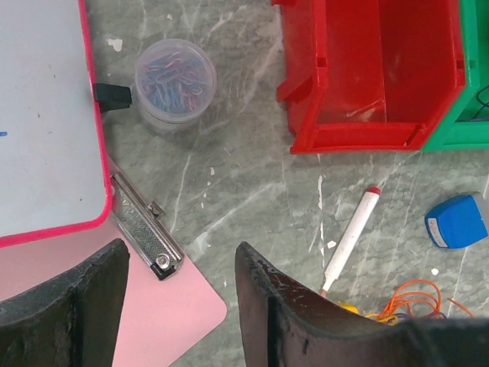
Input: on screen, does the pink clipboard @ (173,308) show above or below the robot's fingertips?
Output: The pink clipboard @ (173,308) appears below the robot's fingertips in the picture.
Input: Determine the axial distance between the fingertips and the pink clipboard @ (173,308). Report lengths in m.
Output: 0.043 m in the pointing direction.
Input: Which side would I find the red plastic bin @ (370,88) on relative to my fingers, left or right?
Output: Pretty sure it's right.
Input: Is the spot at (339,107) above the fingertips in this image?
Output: Yes.
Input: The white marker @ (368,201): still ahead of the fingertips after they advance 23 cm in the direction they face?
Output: no
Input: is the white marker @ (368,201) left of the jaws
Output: no
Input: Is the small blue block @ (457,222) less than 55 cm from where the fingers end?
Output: yes
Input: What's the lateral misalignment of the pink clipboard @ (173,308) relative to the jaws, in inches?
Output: About 0.5 in left, I think.
